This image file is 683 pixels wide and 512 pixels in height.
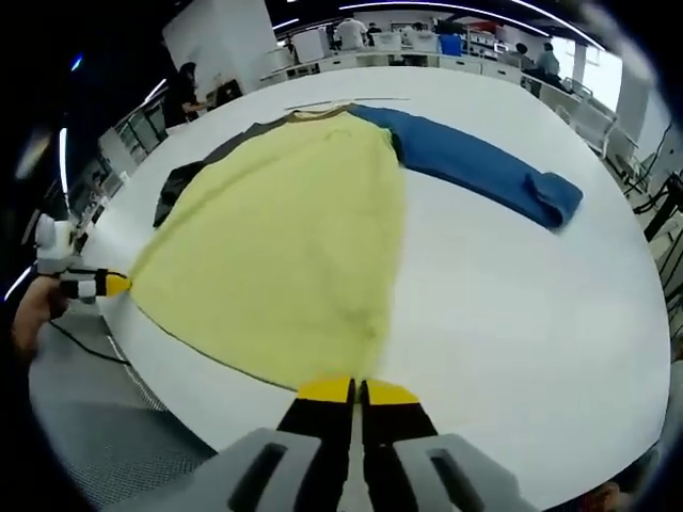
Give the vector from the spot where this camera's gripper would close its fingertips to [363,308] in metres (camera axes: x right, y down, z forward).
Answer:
(-0.005, -0.033, 0.014)

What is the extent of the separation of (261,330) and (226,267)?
7.7 centimetres

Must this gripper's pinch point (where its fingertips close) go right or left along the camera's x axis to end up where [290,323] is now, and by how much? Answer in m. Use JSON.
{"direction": "left", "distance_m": 0.053}

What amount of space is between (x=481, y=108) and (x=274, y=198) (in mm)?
433

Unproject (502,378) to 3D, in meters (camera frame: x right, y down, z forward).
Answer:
(0.090, 0.063, 0.104)

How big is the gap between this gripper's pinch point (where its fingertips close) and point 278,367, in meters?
0.060

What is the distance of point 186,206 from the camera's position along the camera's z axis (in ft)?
0.873

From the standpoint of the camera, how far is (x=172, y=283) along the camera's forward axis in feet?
0.619

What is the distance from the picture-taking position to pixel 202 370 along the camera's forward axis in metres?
0.137

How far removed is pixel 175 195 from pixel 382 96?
449 mm

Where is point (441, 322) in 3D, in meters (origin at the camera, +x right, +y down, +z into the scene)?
(0.055, 0.030, 0.130)

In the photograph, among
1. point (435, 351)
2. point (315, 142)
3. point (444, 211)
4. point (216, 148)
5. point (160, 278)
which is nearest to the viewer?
point (435, 351)

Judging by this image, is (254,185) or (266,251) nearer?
(266,251)

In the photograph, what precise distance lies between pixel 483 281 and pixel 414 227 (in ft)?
0.222

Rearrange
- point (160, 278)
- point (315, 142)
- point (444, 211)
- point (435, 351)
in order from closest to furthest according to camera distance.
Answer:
1. point (435, 351)
2. point (444, 211)
3. point (160, 278)
4. point (315, 142)

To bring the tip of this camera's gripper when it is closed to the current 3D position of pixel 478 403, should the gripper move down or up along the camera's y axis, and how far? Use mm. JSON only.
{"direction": "down", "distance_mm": 20}

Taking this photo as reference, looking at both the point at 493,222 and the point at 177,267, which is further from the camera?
the point at 177,267

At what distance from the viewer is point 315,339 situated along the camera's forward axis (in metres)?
0.137

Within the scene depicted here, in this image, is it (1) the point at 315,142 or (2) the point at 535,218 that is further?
(1) the point at 315,142

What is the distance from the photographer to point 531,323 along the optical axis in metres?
0.115

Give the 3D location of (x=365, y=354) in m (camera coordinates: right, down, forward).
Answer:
(0.007, 0.048, 0.128)

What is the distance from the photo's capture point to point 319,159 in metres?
0.241

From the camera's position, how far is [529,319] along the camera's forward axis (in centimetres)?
11.6

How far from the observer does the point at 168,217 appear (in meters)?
0.271

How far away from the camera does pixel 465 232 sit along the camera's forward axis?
0.526 ft

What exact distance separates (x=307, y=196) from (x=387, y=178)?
0.261ft

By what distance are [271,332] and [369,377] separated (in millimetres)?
72
